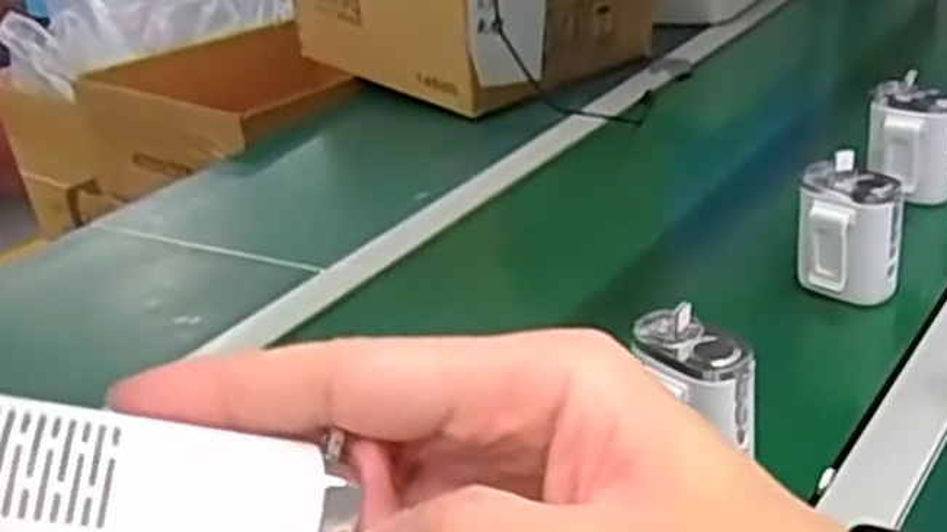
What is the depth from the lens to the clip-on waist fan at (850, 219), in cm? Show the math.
Opposite edges: (852, 149), (852, 306)
Real size parallel to the image plane ≈ 10.6 cm
Size in the image = 306 - 149 = 157 px
Focal length ≈ 1100 px
Depth = focal length · real size / size in the image = 1100 · 10.6 / 157 = 74.3 cm
